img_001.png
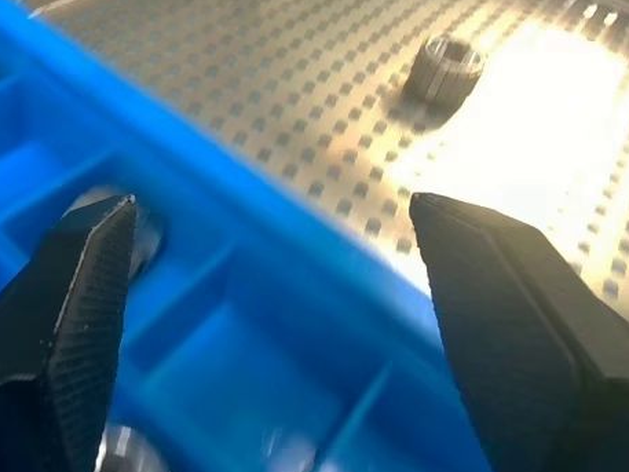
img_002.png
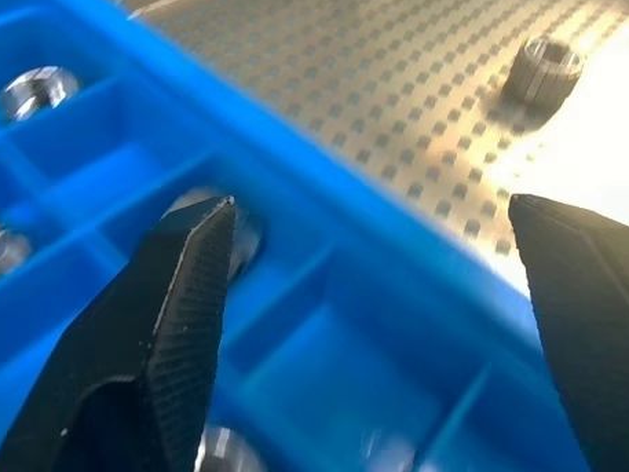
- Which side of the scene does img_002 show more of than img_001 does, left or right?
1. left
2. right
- 1. left
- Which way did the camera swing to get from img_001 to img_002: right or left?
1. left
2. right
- 1. left
